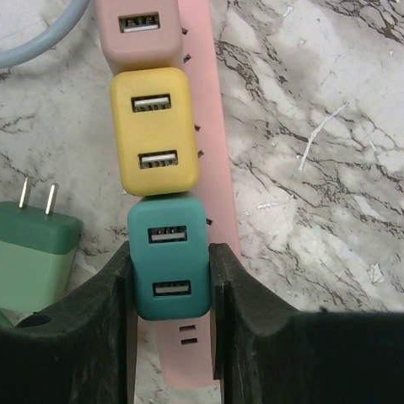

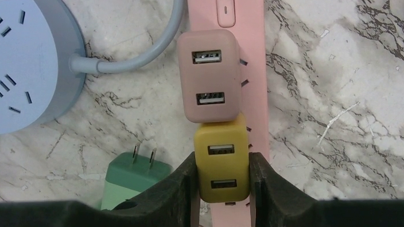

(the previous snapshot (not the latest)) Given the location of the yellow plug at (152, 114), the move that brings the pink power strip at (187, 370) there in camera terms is 0.4 inches left, 4.2 inches up and 2.4 inches back.
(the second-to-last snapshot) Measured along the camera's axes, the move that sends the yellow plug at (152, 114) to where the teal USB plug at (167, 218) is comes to 0.2 inches right, 1.3 inches down and 0.1 inches forward.
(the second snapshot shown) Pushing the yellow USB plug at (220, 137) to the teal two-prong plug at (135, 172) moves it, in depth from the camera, farther
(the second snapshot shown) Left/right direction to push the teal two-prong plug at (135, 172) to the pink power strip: right.
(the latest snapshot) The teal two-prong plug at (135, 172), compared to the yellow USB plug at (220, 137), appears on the left side in the image.
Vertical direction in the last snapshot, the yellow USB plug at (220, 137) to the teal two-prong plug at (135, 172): down.
